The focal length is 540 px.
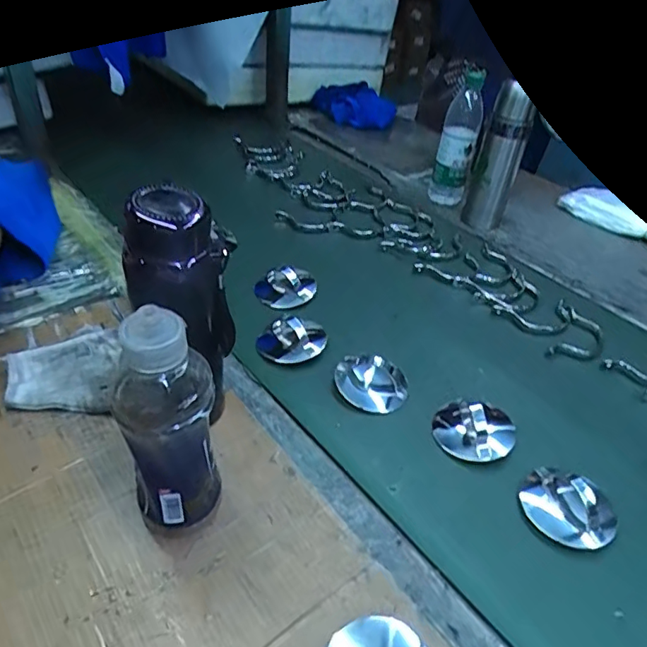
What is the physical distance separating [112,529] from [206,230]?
267 mm

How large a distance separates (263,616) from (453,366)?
363mm

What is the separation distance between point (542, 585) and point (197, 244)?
0.410m

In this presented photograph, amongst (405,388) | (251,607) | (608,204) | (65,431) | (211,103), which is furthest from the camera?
(211,103)

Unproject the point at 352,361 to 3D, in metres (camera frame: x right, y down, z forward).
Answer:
(0.034, 0.044, 0.617)

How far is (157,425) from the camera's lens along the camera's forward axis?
35.8 cm

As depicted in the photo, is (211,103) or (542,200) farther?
(211,103)

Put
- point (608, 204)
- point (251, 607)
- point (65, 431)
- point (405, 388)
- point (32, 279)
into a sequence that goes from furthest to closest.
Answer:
point (608, 204) → point (32, 279) → point (405, 388) → point (65, 431) → point (251, 607)

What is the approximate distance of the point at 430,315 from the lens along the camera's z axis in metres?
0.734

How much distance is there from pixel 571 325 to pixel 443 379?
0.752ft

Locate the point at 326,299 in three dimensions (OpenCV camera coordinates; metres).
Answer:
(0.004, -0.033, 0.741)

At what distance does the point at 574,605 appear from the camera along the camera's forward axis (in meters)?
0.448

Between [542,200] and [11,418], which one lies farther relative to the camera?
[542,200]

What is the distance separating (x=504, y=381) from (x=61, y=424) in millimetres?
493

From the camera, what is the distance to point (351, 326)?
69.3 cm

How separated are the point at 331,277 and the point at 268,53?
691mm

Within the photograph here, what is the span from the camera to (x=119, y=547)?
0.447 metres

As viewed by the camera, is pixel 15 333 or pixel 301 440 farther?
pixel 15 333

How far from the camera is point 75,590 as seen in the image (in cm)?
42.2

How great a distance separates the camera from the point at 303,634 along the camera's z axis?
1.336 ft

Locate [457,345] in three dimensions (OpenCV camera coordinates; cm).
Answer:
(17.3, 2.8, 69.2)

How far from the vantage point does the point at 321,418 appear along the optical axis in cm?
58.9

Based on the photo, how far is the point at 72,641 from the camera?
397mm
